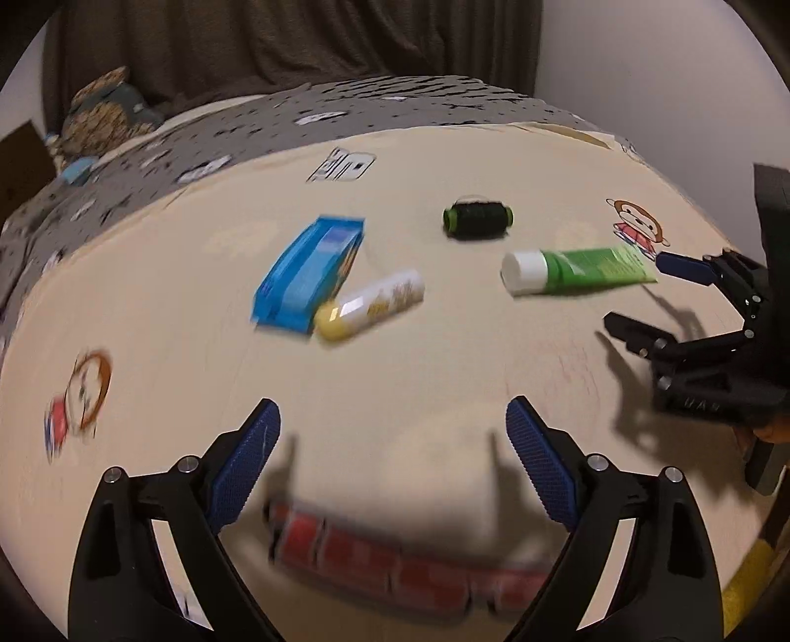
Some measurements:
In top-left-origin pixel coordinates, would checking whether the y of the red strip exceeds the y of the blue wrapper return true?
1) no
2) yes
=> 2
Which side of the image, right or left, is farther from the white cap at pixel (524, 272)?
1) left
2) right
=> 1
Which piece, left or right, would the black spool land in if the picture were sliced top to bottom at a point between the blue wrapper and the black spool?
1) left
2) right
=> 2
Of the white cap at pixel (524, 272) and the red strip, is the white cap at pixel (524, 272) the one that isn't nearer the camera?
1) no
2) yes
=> 2
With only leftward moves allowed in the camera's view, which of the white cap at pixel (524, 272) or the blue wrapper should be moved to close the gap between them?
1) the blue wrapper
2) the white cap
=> 2
